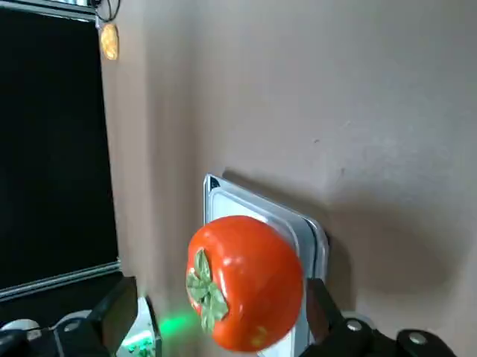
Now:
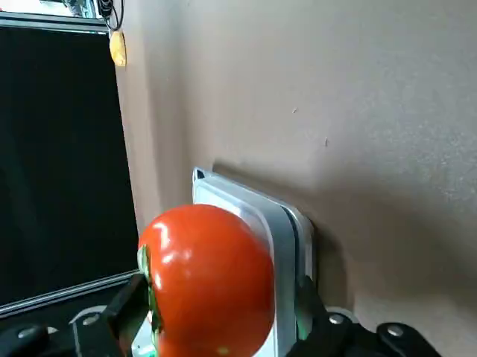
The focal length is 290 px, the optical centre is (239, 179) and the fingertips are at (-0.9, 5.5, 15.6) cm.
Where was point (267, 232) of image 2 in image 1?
[295, 241]
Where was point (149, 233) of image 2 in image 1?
[203, 239]
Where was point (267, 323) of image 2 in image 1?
[294, 316]
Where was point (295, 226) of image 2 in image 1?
[315, 236]
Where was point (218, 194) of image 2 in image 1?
[244, 204]
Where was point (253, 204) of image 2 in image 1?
[280, 216]
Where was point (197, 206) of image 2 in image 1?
[239, 217]
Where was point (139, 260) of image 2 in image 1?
[195, 261]
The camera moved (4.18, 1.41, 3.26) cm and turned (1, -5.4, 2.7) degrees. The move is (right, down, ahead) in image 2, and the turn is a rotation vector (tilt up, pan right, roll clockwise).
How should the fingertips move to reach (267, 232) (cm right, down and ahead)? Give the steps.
In image 1: (295, 241)
Lens distortion: small
With the camera's turn undone = (295, 241) rotated by (-1, 5.4, -2.7) degrees = (327, 244)
Shift in x = 327 − 267 = 60 px
Pixels from centre = 327 − 239 = 88 px
Depth = (focal length × move right − pixels from centre × move ahead) / shift = (290 × 4.18 − 88 × 3.26) / 60 = (1212.2 − 286.88) / 60 = 925.32 / 60 = 15.4 cm
Right of the camera = (x − centre x) × depth / focal length = (267 − 239) × 15.4 / 290 = 1.5 cm
Down from the camera = (y − centre y) × depth / focal length = (232 − 179) × 15.4 / 290 = 2.8 cm
From the fingertips = (right, down, depth) − fingertips = (1.5, 2.8, 15.4) − (-0.9, 5.5, 15.6) = (2.4, -2.7, -0.2) cm
Would closing now pinch that exact spot? no
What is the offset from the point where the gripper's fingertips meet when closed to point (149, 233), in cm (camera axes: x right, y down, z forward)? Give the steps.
In image 1: (203, 239)
Lens distortion: small
With the camera's turn undone = (203, 239) rotated by (-1, 5.4, -2.7) degrees = (233, 245)
Shift in x = 233 − 149 = 84 px
Pixels from centre = 233 − 239 = -6 px
Depth = (focal length × move right − pixels from centre × move ahead) / shift = (290 × 4.18 − (-6) × 3.26) / 84 = (1212.2 − (-19.56)) / 84 = 1231.76 / 84 = 14.7 cm
Right of the camera = (x − centre x) × depth / focal length = (149 − 239) × 14.7 / 290 = -4.6 cm
Down from the camera = (y − centre y) × depth / focal length = (233 − 179) × 14.7 / 290 = 2.7 cm
From the fingertips = (right, down, depth) − fingertips = (-4.6, 2.7, 14.7) − (-0.9, 5.5, 15.6) = (-3.7, -2.8, -0.9) cm
Would closing now pinch that exact spot? no
